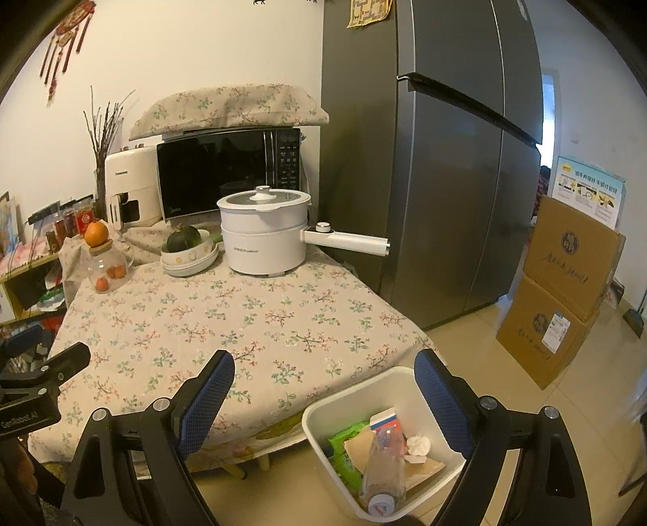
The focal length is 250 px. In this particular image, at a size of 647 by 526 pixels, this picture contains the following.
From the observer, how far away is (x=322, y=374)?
0.35 metres

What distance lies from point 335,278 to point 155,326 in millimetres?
423

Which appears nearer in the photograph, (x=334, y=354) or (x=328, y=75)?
(x=334, y=354)

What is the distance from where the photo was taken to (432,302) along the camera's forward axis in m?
0.79

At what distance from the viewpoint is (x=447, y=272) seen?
0.75 m

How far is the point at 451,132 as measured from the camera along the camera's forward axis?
1.622 ft

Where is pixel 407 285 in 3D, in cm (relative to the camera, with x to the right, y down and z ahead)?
(24.1, 0.1, 69.6)

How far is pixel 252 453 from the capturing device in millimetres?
348

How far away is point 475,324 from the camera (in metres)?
0.92

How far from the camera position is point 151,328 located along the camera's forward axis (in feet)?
1.34

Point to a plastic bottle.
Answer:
(382,465)

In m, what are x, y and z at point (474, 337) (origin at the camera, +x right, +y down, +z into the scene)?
(0.598, 0.212, 0.851)

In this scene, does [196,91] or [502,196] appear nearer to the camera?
[196,91]

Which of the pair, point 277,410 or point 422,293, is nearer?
point 277,410

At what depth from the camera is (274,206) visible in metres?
0.50

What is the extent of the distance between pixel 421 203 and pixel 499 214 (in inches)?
16.75

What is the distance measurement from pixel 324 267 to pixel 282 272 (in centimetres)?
11.4

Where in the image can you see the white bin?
[324, 441]

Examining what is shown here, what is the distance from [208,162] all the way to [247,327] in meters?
0.51
